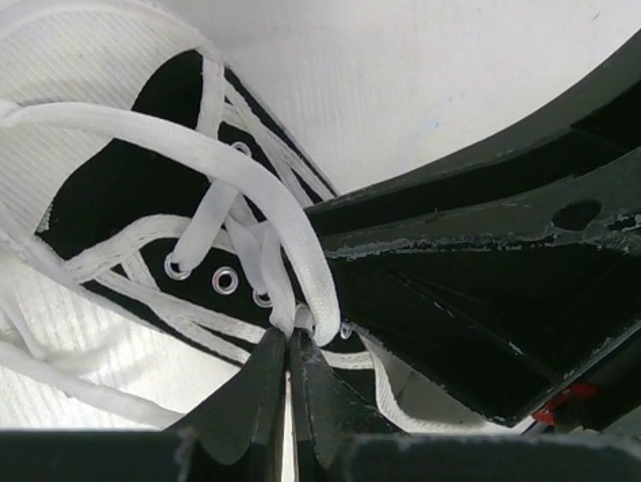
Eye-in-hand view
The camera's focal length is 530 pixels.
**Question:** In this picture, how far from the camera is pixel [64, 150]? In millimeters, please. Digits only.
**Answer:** 139

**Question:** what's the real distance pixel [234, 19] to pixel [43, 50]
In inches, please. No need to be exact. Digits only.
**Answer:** 4

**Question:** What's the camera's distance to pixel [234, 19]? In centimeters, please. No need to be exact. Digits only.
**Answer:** 21

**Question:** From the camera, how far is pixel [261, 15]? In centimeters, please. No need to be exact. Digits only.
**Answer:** 22

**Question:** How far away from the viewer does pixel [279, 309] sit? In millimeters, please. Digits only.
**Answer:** 146

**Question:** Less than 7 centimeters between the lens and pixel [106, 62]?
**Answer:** no

